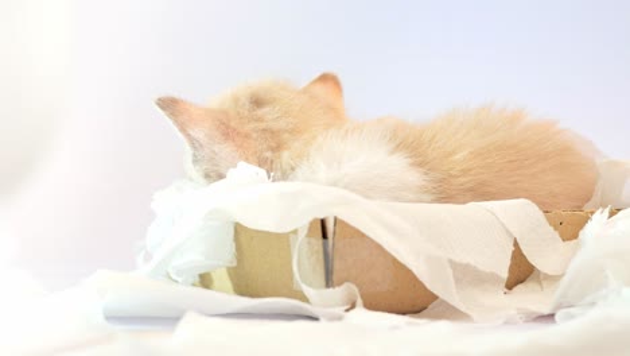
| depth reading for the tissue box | 54.5cm. |
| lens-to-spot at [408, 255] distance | 52.9cm. |
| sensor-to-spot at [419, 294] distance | 56.2cm. |
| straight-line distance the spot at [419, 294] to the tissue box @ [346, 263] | 3.9cm. |
